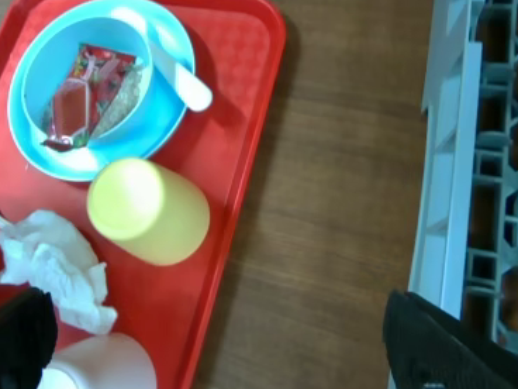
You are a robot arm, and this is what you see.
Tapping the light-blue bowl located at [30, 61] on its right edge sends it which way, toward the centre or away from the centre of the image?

away from the centre

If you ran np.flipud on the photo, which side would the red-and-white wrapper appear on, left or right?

left

